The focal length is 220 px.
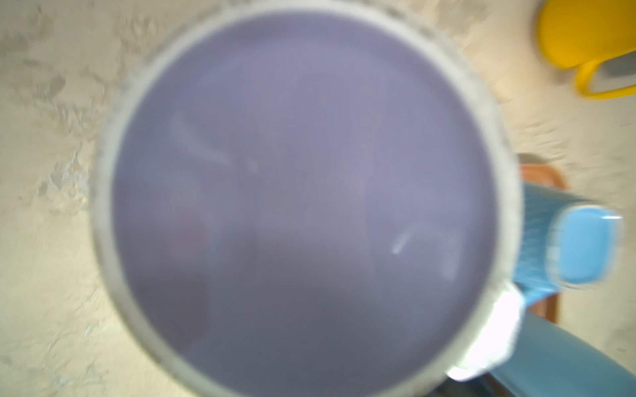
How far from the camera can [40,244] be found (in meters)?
0.184

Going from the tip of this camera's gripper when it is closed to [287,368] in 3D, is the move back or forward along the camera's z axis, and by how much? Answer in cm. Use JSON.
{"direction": "back", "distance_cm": 3.1}

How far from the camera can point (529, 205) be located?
138mm

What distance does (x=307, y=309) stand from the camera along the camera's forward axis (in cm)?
6.4

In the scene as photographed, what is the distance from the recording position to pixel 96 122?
0.607 feet

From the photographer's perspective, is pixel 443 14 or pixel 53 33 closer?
pixel 53 33

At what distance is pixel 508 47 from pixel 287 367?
339mm

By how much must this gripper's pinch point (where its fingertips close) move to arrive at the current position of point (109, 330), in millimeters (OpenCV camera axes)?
(-171, 64, 102)

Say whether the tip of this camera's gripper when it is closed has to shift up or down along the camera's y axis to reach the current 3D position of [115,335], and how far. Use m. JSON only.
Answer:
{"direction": "down", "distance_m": 0.069}

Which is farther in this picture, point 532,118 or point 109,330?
point 532,118

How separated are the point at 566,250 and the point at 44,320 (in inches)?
15.05

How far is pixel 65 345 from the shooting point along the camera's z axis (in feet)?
0.629

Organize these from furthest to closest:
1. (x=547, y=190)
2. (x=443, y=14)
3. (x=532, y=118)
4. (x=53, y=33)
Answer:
(x=532, y=118), (x=443, y=14), (x=53, y=33), (x=547, y=190)

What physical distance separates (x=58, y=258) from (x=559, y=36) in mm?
497

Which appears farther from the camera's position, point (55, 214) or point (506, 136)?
point (506, 136)

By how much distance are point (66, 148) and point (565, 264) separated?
0.358 meters

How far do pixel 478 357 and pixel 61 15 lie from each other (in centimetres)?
36.1

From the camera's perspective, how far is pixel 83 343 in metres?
0.194

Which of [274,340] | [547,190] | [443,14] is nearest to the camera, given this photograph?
[274,340]

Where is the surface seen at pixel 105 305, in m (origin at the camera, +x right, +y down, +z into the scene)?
(-0.174, 0.094, 0.194)

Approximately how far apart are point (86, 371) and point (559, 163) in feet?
1.700

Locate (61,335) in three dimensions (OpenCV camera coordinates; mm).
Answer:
(-209, 116, 191)

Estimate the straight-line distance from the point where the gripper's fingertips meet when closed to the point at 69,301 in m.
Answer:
0.226

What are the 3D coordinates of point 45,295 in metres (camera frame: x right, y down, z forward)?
(-0.219, 0.083, 0.187)

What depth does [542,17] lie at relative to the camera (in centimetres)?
22.8

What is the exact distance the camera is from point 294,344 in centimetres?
7.1

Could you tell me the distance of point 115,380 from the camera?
0.199 meters
